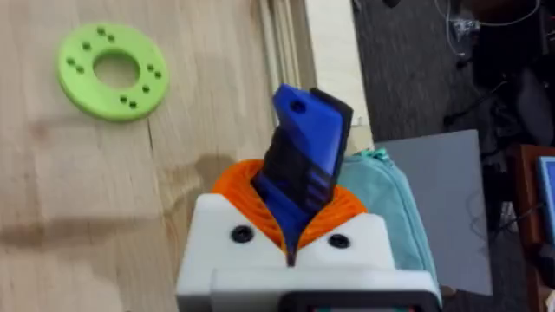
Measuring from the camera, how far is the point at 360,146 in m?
0.47

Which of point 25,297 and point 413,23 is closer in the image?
point 25,297

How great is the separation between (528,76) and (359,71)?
7.482 feet

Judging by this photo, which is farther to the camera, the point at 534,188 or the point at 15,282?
the point at 534,188

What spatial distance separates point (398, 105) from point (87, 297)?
2.08 m

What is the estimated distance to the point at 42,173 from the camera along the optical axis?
0.26 meters

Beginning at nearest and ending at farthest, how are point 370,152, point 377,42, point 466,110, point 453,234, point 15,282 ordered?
1. point 15,282
2. point 370,152
3. point 453,234
4. point 377,42
5. point 466,110

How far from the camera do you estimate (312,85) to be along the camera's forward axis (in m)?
0.37

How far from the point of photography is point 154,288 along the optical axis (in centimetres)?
29.2

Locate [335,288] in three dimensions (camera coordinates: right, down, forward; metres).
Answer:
(0.017, 0.044, 0.101)

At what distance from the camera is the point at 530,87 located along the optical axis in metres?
2.05

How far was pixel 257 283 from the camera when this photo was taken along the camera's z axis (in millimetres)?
102

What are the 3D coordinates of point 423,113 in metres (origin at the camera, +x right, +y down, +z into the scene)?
(0.996, -0.268, 2.222)

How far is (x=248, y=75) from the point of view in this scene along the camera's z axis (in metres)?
0.38

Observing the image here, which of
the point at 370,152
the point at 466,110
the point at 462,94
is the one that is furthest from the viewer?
the point at 462,94

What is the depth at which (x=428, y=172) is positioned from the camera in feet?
4.46

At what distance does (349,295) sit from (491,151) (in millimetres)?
3077

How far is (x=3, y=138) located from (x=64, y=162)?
0.04m

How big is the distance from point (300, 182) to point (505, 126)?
313.3 centimetres

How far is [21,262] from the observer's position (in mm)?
243

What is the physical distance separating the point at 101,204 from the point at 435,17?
2821 mm

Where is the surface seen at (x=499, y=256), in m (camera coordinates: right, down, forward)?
(1.778, 0.865, 2.588)

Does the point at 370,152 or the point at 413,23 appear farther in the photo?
the point at 413,23
